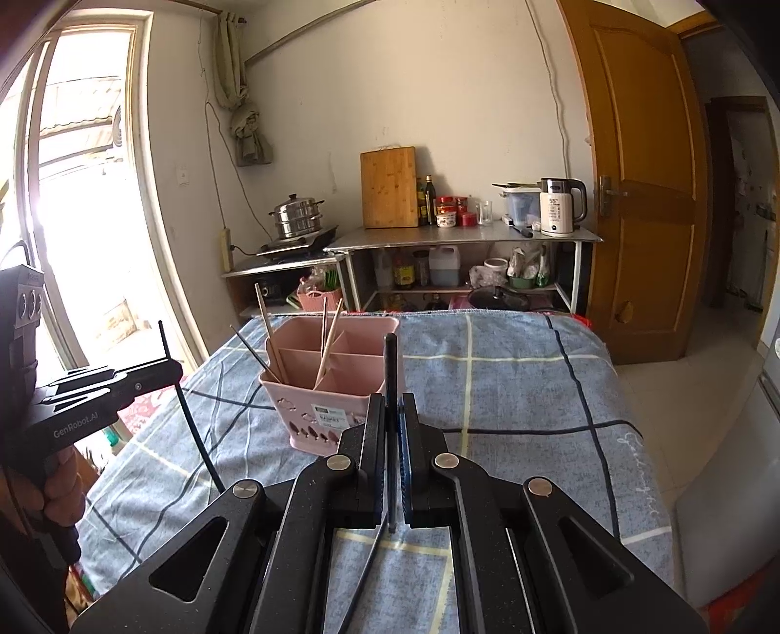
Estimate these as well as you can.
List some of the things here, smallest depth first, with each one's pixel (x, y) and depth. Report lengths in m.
- pink plastic basket: [315, 417], 0.305 m
- electric kettle: [558, 219], 0.991 m
- clear plastic container: [521, 202], 1.198 m
- black frying pan: [491, 297], 1.315 m
- red lid jar: [467, 219], 1.393 m
- pink plastic basket: [311, 301], 1.408 m
- dark glass bottle: [430, 192], 1.438 m
- wooden cutting board: [388, 180], 1.452 m
- clear plastic container: [444, 261], 1.503 m
- clear plastic container: [420, 257], 1.549 m
- clear plastic container: [382, 259], 1.567 m

